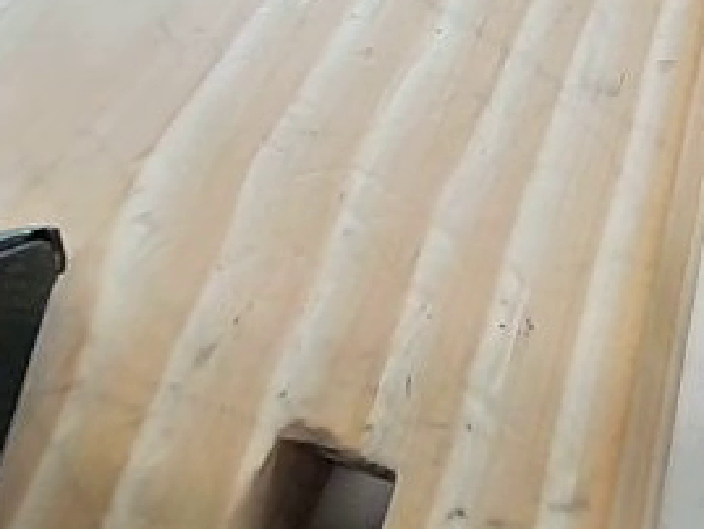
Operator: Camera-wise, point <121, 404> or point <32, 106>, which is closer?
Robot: Point <121, 404>.
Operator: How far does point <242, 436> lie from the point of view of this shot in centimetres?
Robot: About 8.9cm.
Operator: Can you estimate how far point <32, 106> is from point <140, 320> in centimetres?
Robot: About 5.1cm.
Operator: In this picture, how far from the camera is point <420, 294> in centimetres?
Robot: About 9.3cm.
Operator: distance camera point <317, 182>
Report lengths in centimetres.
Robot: About 10.6cm.
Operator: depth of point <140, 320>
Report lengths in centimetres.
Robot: About 10.2cm.
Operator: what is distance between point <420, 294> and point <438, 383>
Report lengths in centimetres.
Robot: About 1.2cm.
